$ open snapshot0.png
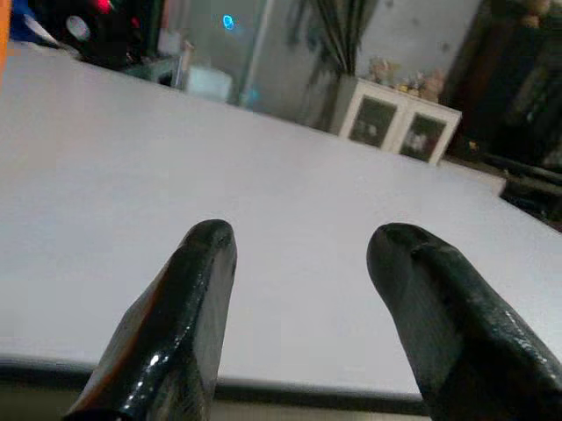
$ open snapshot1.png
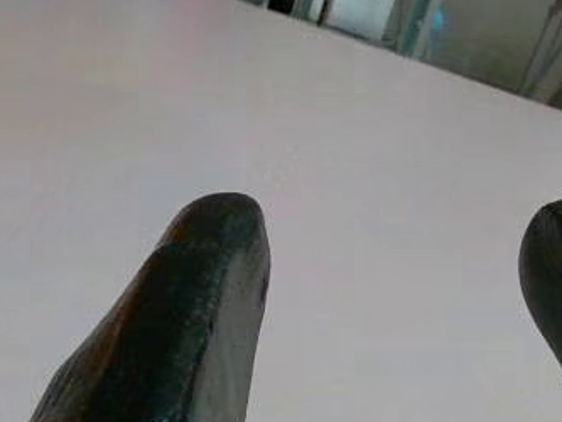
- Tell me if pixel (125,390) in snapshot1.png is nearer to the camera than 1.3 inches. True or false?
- False
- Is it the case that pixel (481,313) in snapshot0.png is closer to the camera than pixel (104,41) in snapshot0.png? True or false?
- True
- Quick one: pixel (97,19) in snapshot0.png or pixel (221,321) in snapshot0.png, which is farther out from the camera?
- Pixel (97,19) in snapshot0.png
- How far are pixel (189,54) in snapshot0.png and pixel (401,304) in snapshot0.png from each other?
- 51.2 inches
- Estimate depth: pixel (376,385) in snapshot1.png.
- 7.9 inches
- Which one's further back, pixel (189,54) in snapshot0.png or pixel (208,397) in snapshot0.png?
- Pixel (189,54) in snapshot0.png
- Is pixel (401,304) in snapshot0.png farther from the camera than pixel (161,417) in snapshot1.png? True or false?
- True
